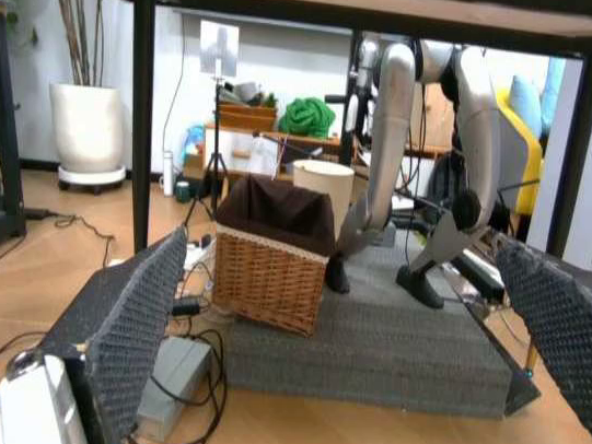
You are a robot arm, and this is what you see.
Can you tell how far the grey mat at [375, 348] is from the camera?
96.6 centimeters
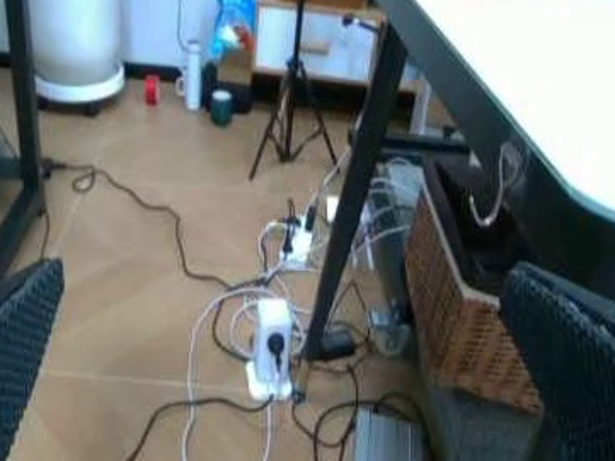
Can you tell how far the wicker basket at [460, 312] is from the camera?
108.1 centimeters
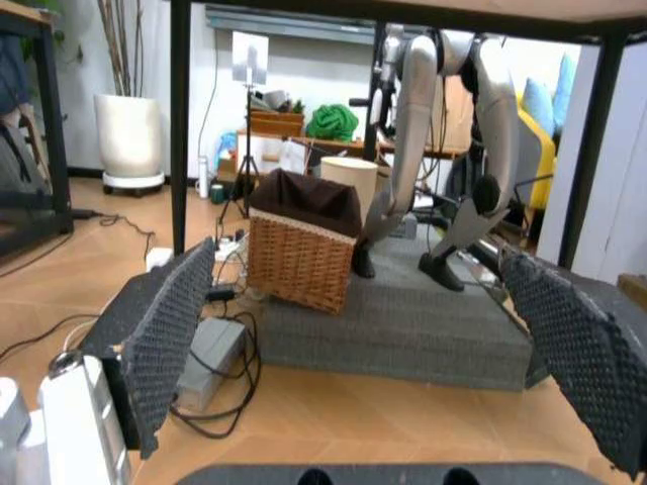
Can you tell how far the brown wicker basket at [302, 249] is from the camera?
93.1 centimeters
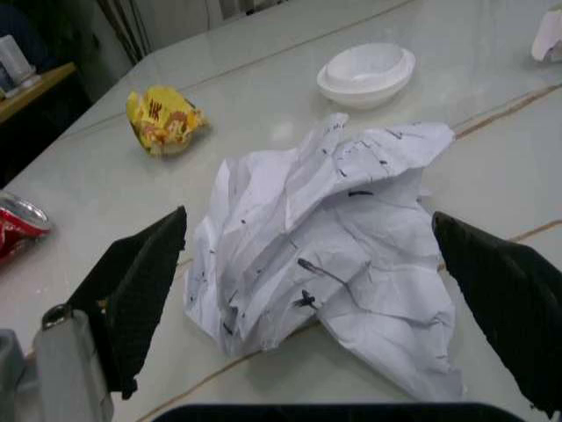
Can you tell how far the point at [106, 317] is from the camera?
6.9 centimeters
